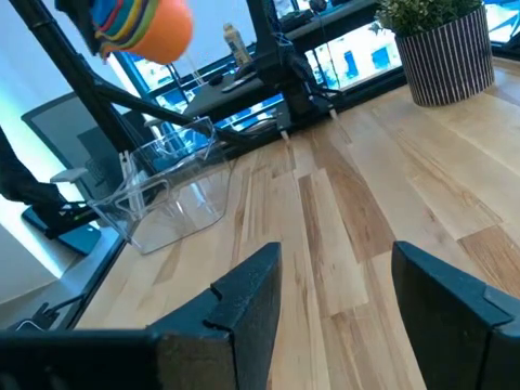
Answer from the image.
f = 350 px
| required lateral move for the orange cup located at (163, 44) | left |
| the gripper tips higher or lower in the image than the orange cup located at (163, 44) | lower |
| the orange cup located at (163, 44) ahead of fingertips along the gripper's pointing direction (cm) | 30.4 |
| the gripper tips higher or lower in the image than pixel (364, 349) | higher |
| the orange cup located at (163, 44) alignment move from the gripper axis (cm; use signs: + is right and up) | (-16.4, 7.6) |
